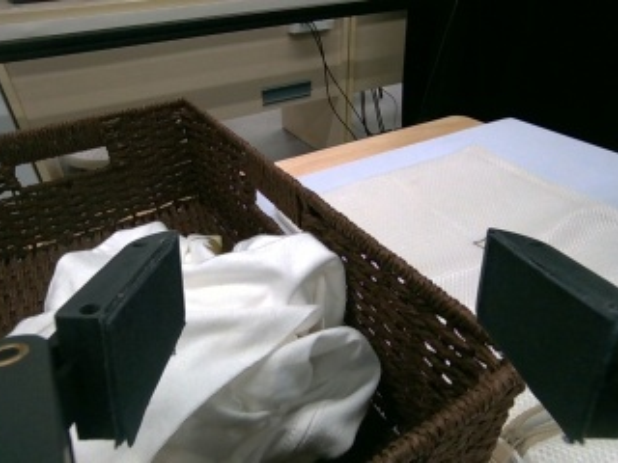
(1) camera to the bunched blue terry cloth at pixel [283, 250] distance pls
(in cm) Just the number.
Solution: Not in the image
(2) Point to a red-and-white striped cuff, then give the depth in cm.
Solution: Can't see any red-and-white striped cuff
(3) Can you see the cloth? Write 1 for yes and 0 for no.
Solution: 1
